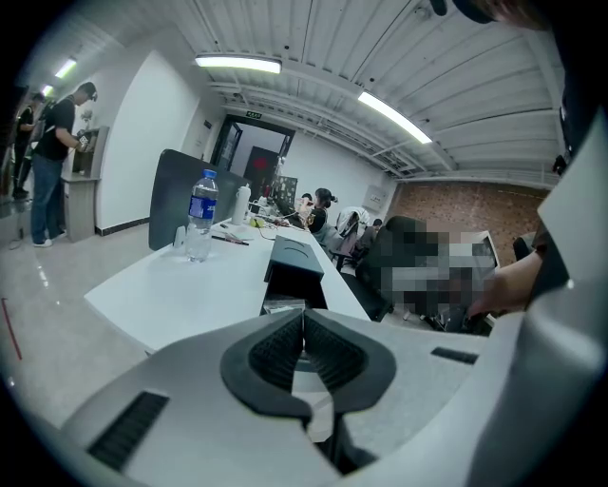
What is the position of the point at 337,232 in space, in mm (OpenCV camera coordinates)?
(403, -115, 1667)

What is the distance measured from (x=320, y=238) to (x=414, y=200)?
296.9cm

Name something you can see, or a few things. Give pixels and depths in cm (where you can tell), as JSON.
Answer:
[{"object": "container", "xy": [294, 266], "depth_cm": 35.8}, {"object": "package", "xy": [282, 307]}]

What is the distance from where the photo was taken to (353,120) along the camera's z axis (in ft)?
6.916

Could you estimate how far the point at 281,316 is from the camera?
9.3cm

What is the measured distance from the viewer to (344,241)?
1.765 meters

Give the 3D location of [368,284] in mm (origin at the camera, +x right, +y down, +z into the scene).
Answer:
(558, 370, 1153)

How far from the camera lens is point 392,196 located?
366.2 cm

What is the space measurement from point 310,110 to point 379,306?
3117mm

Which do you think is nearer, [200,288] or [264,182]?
[200,288]

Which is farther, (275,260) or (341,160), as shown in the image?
(341,160)

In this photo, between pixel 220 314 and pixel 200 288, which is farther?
pixel 200 288

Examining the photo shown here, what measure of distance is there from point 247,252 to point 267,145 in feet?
12.387

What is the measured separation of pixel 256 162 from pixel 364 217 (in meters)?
3.095

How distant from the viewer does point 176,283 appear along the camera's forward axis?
0.229 meters

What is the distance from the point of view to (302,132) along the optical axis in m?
3.007

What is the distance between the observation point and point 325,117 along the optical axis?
2.139 m

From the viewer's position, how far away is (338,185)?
346.5 cm
